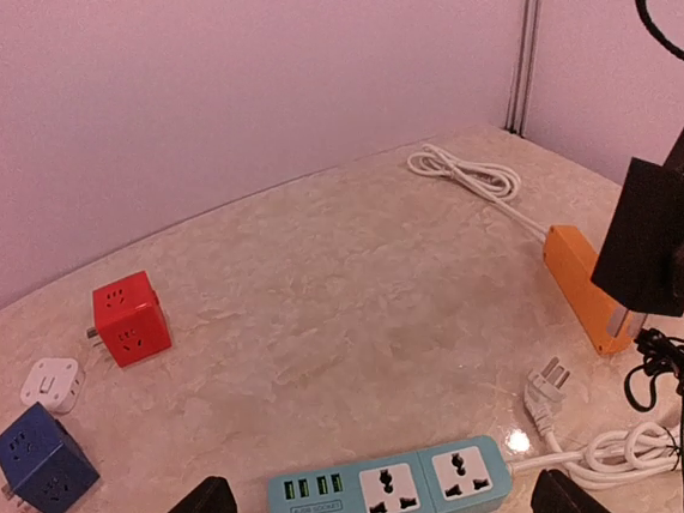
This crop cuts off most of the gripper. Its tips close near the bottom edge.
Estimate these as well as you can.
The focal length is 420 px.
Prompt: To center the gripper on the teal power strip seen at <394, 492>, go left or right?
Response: Right

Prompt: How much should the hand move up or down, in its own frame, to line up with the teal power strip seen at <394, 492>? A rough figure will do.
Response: Down by 0.14 meters

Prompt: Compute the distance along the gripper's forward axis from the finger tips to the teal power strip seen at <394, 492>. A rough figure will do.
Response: 0.10 meters

